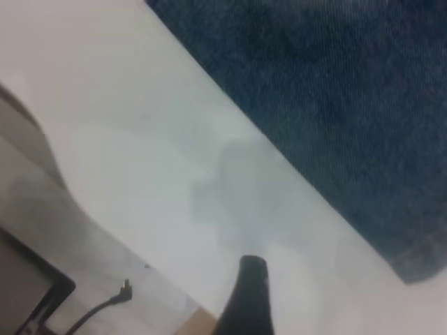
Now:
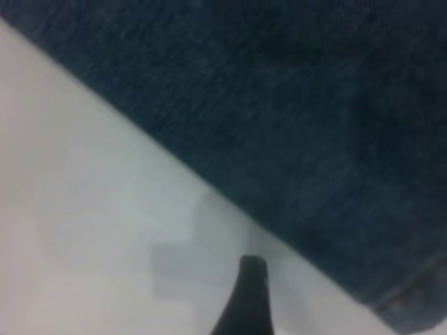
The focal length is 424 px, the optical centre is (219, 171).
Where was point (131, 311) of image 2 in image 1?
[226, 257]
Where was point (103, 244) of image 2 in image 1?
[218, 208]
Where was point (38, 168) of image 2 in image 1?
[189, 153]
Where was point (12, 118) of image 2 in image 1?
[182, 119]
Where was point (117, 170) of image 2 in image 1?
[240, 160]
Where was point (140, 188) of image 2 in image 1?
[252, 173]
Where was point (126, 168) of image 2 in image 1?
[246, 159]
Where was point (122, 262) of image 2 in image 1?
[228, 222]
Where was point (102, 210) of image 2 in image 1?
[223, 185]
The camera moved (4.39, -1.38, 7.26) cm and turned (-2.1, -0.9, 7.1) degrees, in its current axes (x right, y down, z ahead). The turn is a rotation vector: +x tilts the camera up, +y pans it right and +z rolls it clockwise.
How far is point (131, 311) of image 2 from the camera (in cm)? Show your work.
Same point in image 1: (226, 257)
Lens distortion: small
Corrected for the turn = (226, 257) rotated by (2.1, 0.9, -7.1) degrees = (242, 239)
Parallax in x = 242 - 131 = 111 px
Pixels from centre = 242 - 219 = 23 px
Depth = (focal length * move right - pixels from centre * move ahead) / parallax = (424 * 4.39 - 23 * 7.26) / 111 = (1861.36 - 166.98) / 111 = 1694.38 / 111 = 15.3 cm
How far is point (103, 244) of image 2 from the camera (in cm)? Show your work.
Same point in image 1: (218, 208)
Lens distortion: small
Corrected for the turn = (218, 208) rotated by (2.1, 0.9, -7.1) degrees = (228, 192)
Parallax in x = 228 - 103 = 125 px
Pixels from centre = 228 - 219 = 9 px
Depth = (focal length * move right - pixels from centre * move ahead) / parallax = (424 * 4.39 - 9 * 7.26) / 125 = (1861.36 - 65.34) / 125 = 1796.02 / 125 = 14.4 cm
